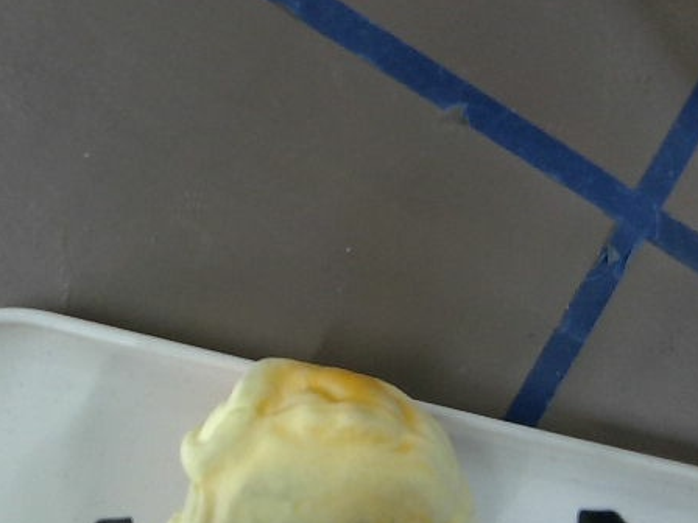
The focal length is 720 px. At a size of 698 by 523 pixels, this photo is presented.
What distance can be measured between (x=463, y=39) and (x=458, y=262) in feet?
0.195

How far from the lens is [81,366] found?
0.179 metres

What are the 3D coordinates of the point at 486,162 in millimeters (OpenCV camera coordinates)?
(37, -27, 200)

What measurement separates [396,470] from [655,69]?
134 mm

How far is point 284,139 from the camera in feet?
0.619

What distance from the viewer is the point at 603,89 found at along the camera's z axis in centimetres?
20.5

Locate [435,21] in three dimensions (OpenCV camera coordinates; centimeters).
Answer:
(2.3, -6.4, 19.4)

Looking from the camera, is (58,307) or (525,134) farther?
(525,134)

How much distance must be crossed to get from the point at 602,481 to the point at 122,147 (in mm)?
161

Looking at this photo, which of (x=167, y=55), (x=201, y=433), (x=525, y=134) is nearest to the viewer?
(x=201, y=433)

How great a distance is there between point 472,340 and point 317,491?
7.0 centimetres

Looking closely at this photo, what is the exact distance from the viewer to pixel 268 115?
18.7 cm

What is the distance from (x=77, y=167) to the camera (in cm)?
17.9

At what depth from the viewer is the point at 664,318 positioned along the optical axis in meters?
0.214

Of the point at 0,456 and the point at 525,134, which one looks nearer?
the point at 0,456

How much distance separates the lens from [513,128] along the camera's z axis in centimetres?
20.1

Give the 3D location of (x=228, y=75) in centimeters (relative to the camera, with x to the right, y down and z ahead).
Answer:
(-3.1, -4.8, 18.5)

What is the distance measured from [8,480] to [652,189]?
190mm

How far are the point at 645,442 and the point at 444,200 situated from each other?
0.308 ft

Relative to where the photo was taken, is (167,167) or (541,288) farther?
(541,288)

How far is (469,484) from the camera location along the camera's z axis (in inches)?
7.91

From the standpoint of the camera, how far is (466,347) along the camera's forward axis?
20.3 cm

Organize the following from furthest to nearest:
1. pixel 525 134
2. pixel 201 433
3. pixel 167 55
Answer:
pixel 525 134, pixel 167 55, pixel 201 433
